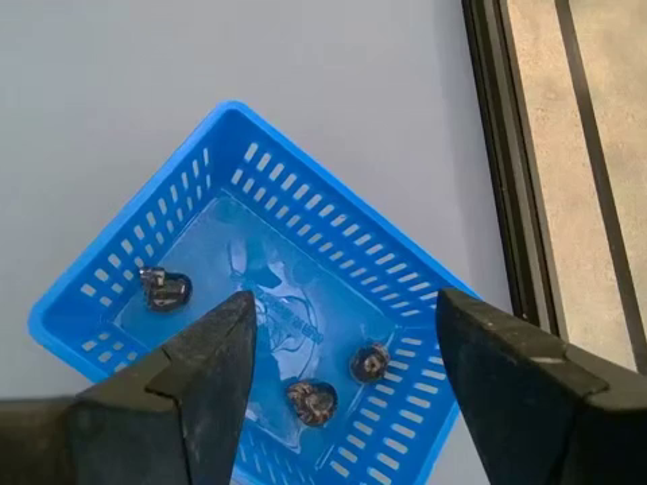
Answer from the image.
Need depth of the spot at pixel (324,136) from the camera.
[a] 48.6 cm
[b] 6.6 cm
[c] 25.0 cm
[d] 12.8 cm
[c]

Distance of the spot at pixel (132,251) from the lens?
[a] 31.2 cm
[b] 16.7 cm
[b]

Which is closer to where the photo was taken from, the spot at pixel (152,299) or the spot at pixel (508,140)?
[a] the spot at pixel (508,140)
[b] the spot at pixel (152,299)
[b]

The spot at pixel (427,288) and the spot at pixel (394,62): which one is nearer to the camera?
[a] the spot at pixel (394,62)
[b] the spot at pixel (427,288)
[b]

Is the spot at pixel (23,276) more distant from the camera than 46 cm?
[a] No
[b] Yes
[a]

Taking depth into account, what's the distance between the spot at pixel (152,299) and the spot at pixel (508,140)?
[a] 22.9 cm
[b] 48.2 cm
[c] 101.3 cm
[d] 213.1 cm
[a]

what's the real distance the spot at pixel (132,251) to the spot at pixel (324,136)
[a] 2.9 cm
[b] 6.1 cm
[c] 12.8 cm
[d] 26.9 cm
[c]

